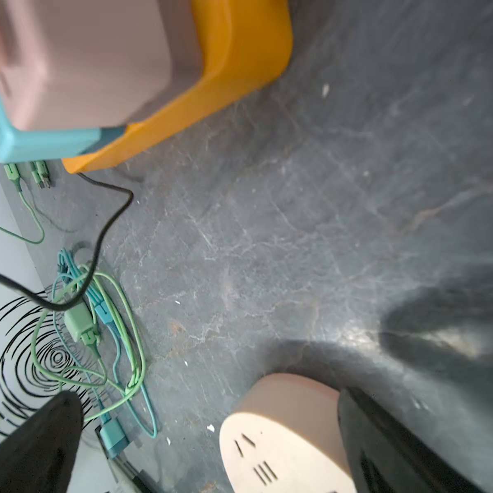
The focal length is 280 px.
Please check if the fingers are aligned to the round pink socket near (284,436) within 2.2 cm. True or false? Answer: false
